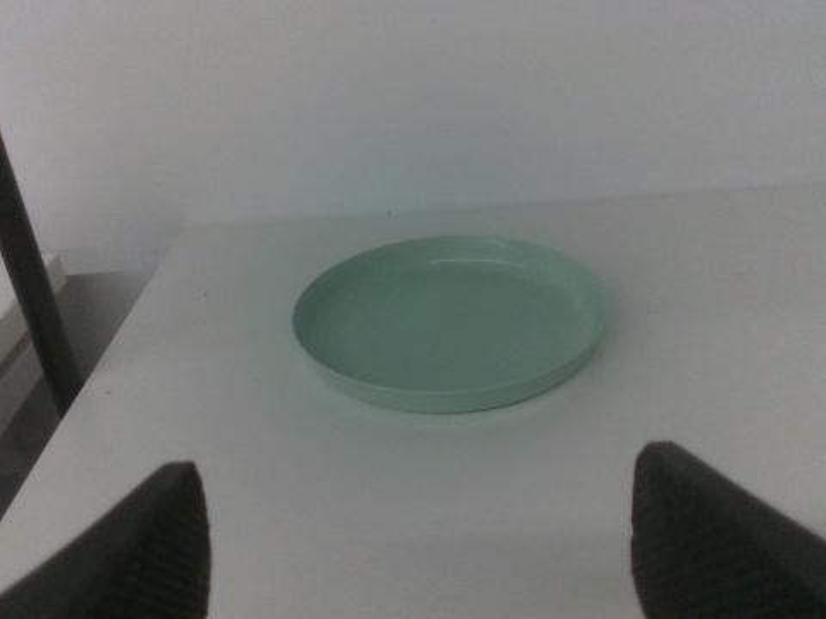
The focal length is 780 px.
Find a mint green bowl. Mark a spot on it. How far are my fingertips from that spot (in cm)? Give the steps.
Where the fingertips would meet: pixel (424, 512), depth ≈ 11.9 cm
Mint green bowl: pixel (446, 324), depth ≈ 48.3 cm
Forward = object depth − fingertip depth = 48.3 − 11.9 = 36.4 cm
Right of the fingertips ≈ 2.6 cm
Down from the fingertips ≈ -2.2 cm
Total distance = √(forward² + right² + down²) = √(36.4² + 2.6² + (-2.2)²) = 36.6 cm
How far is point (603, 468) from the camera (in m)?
0.362
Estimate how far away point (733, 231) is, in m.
0.574
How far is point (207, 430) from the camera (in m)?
0.412
